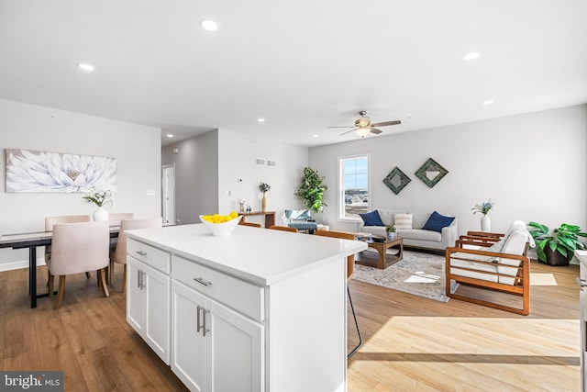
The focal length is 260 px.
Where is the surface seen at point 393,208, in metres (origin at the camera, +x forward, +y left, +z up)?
(6.50, -2.49, -0.32)

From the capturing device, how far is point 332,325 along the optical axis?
1375 millimetres

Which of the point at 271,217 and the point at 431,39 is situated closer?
the point at 431,39

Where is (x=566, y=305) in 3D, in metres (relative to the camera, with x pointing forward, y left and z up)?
(2.80, -2.91, -1.16)

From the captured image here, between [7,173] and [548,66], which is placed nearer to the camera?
[548,66]

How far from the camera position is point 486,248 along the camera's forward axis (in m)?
3.70

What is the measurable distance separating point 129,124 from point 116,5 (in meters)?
3.87

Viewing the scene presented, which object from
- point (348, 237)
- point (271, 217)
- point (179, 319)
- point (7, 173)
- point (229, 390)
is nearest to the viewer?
point (229, 390)

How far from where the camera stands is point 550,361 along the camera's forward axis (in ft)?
6.10

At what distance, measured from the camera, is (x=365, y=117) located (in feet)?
15.4

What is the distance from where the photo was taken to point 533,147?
4770 millimetres

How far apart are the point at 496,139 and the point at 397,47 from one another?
3.91 m

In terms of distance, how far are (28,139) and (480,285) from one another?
6697 millimetres

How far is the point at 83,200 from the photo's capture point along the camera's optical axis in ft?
15.5

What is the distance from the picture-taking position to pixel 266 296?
103 cm

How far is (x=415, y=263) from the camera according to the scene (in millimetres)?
4379

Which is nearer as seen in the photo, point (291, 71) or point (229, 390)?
point (229, 390)

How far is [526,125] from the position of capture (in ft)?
15.8

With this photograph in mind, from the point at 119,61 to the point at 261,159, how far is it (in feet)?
13.7

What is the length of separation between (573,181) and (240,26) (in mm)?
5740

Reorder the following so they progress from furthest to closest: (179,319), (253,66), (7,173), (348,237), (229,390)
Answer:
(7,173)
(253,66)
(348,237)
(179,319)
(229,390)

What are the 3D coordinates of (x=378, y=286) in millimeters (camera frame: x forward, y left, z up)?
(3338, -1079, -1155)

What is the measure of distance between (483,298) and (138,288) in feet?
11.3
